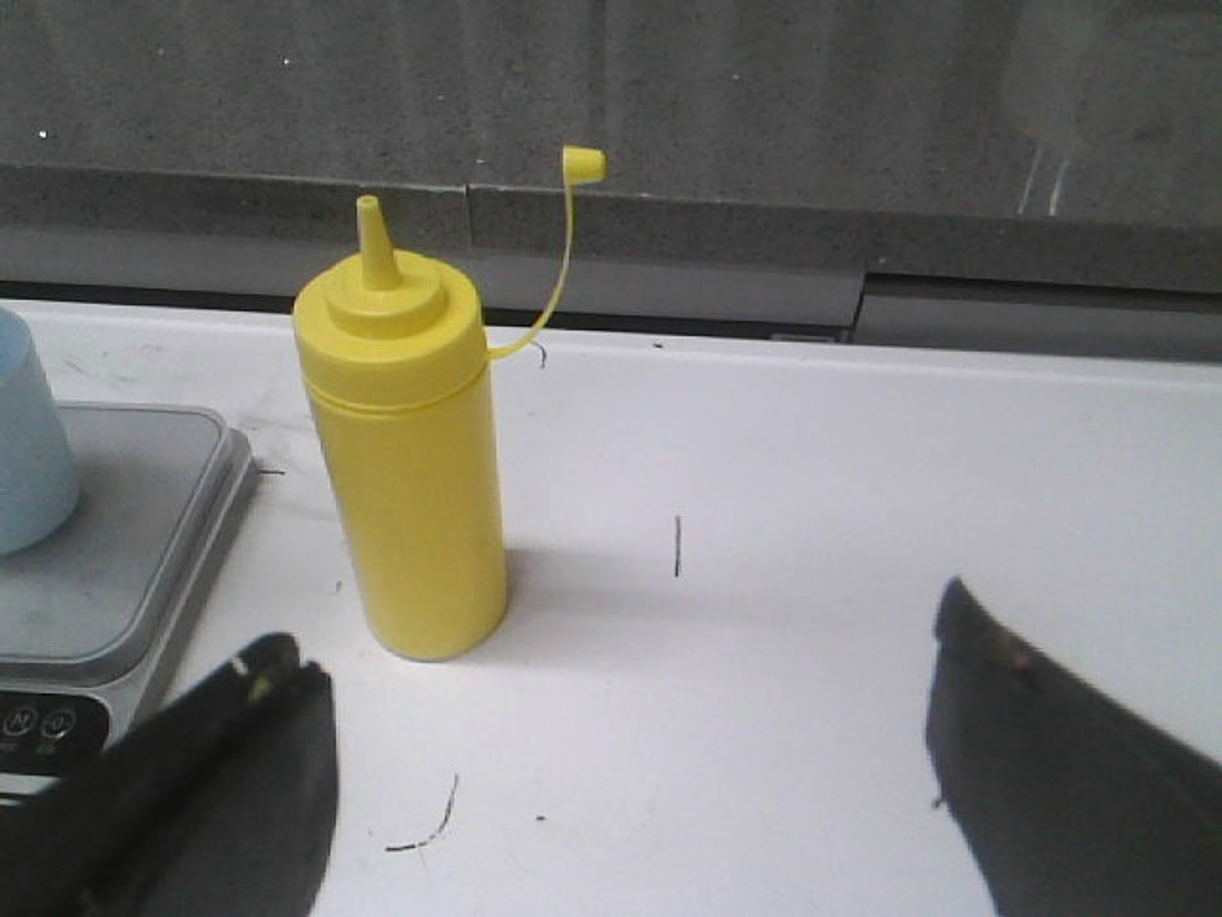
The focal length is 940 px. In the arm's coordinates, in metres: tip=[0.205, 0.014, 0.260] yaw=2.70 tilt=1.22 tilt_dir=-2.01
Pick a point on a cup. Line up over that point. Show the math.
Cup: at (41, 486)
Where the gripper would land: below the image
Offset right in the image ≈ -0.229 m
Offset up in the image ≈ 0.205 m
Image right, in the arm's axes = (cos(yaw), sin(yaw)) = (cos(2.70), sin(2.70)) = (-0.904, 0.427)
Image up, in the arm's axes = (-sin(yaw), cos(yaw)) = (-0.427, -0.904)
Move = offset right · image right + offset up · image up = -0.229 · (-0.904, 0.427) + 0.205 · (-0.427, -0.904) = (0.119, -0.283) m
New position = tip + move = (0.205, 0.014) + (0.119, -0.283) = (0.324, -0.269) m
Length of the move = √(0.119² + (-0.283)²) = 0.307 m
Lined up to begin with (within 0.02 m)? 0.307 ≥ 0.02, so no
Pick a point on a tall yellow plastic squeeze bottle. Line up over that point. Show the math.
Tall yellow plastic squeeze bottle: at (392, 344)
Where the gripper would land: below the image
Offset right in the image ≈ -0.071 m
Offset up in the image ≈ 0.173 m
Image right, in the arm's axes = (cos(yaw), sin(yaw)) = (cos(2.70), sin(2.70)) = (-0.904, 0.427)
Image up, in the arm's axes = (-sin(yaw), cos(yaw)) = (-0.427, -0.904)
Move = offset right · image right + offset up · image up = -0.071 · (-0.904, 0.427) + 0.173 · (-0.427, -0.904) = (-0.010, -0.187) m
New position = tip + move = (0.205, 0.014) + (-0.010, -0.187) = (0.195, -0.173) m
Length of the move = √((-0.010)² + (-0.187)²) = 0.187 m
Lined up to begin with (within 0.02 m)? 0.187 ≥ 0.02, so no
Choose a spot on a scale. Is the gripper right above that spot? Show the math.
Scale: at (100, 600)
Where the gripper would land: below the image
Offset right in the image ≈ -0.206 m
Offset up in the image ≈ 0.174 m
Image right, in the arm's axes = (cos(yaw), sin(yaw)) = (cos(2.70), sin(2.70)) = (-0.904, 0.427)
Image up, in the arm's axes = (-sin(yaw), cos(yaw)) = (-0.427, -0.904)
Move = offset right · image right + offset up · image up = -0.206 · (-0.904, 0.427) + 0.174 · (-0.427, -0.904) = (0.112, -0.245) m
New position = tip + move = (0.205, 0.014) + (0.112, -0.245) = (0.317, -0.231) m
Length of the move = √(0.112² + (-0.245)²) = 0.269 m
Lined up (within 0.02 m)? 0.269 ≥ 0.02, so no
